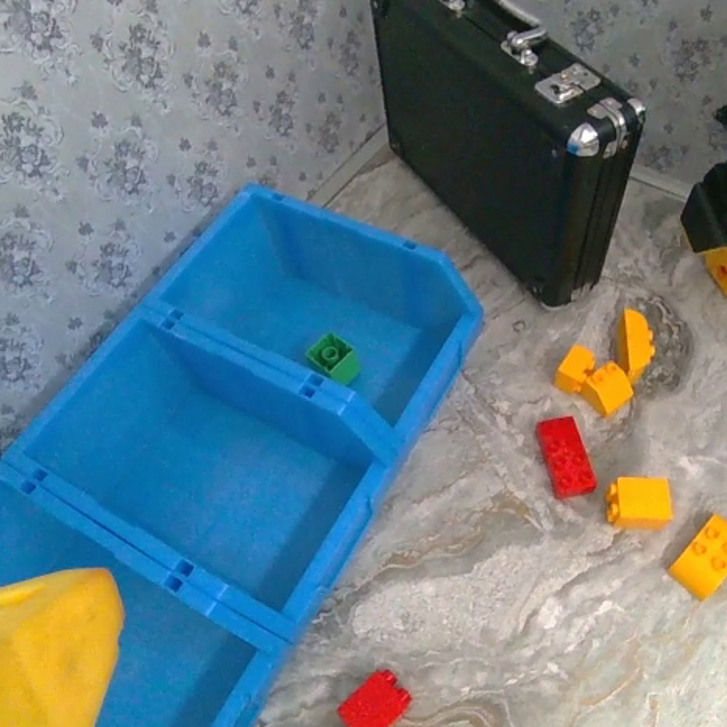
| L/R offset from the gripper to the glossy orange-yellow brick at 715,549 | 22.1 centimetres right |
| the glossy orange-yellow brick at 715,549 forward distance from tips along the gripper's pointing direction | 28.6 centimetres |
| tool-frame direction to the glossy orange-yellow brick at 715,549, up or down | down |
